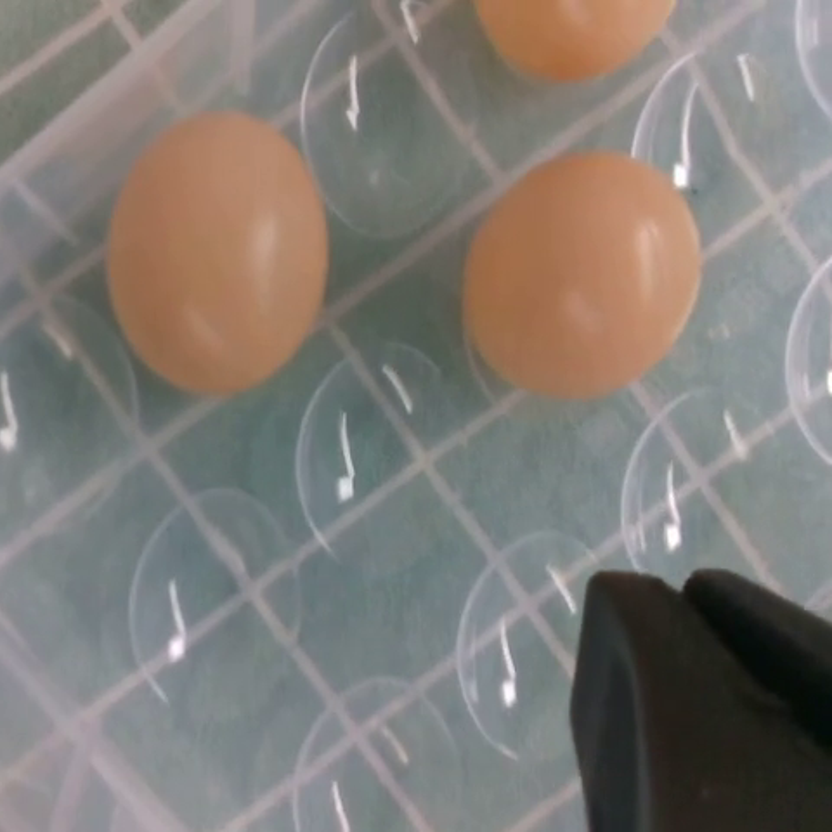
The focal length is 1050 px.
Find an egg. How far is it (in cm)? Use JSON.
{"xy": [217, 234], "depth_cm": 18.4}
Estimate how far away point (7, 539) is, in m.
0.227
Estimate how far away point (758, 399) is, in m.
0.231
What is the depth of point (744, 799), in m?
0.068
